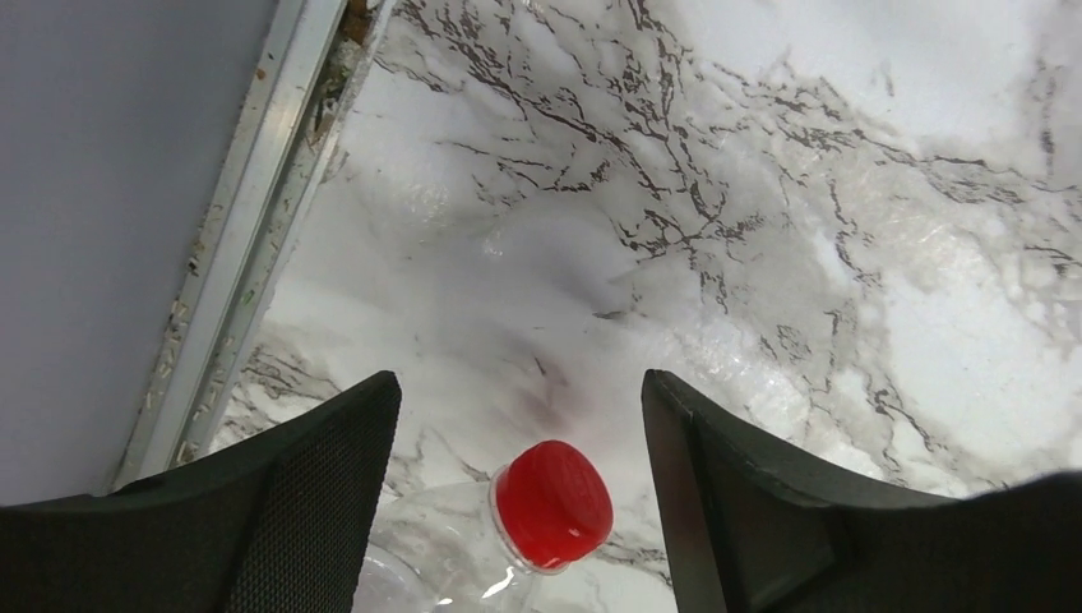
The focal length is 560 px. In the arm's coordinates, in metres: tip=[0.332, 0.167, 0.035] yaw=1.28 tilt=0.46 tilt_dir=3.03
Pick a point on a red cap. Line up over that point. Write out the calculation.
Red cap: pixel (554, 505)
Going straight down, the gripper lands at: (528, 342)
Error right in the image ≈ 0.010 m
Error up in the image ≈ -0.027 m
Image right, in the arm's axes = (cos(yaw), sin(yaw)) = (cos(1.28), sin(1.28)) = (0.287, 0.958)
Image up, in the arm's axes = (-sin(yaw), cos(yaw)) = (-0.958, 0.287)
Move = error right · image right + error up · image up = 0.010 · (0.287, 0.958) + (-0.027) · (-0.958, 0.287) = (0.029, 0.002) m
Target = tip + move = (0.332, 0.167) + (0.029, 0.002) = (0.361, 0.169) m
Distance to move = √(0.029² + 0.002²) = 0.029 m
Already lined up (within 0.02 m)? 0.029 ≥ 0.02, so no
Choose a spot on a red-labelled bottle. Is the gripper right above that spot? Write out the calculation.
Red-labelled bottle: pixel (467, 539)
Going straight down, the gripper lands at: (528, 342)
Error right in the image ≈ -0.024 m
Error up in the image ≈ -0.086 m
Image right, in the arm's axes = (cos(yaw), sin(yaw)) = (cos(1.28), sin(1.28)) = (0.287, 0.958)
Image up, in the arm's axes = (-sin(yaw), cos(yaw)) = (-0.958, 0.287)
Move = error right · image right + error up · image up = -0.024 · (0.287, 0.958) + (-0.086) · (-0.958, 0.287) = (0.075, -0.048) m
Target = tip + move = (0.332, 0.167) + (0.075, -0.048) = (0.407, 0.119) m
Distance to move = √(0.075² + (-0.048)²) = 0.089 m
Lined up (within 0.02 m)? 0.089 ≥ 0.02, so no
